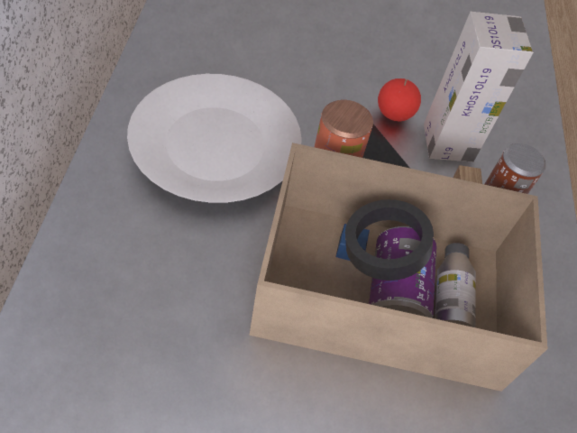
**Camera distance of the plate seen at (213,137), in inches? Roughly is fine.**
Around 36 inches.

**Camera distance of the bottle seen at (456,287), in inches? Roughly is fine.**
Around 30 inches.

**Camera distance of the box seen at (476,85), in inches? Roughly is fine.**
Around 32 inches.

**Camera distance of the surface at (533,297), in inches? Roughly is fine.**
Around 27 inches.

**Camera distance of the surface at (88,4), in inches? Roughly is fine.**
Around 46 inches.

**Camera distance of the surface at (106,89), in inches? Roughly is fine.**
Around 37 inches.

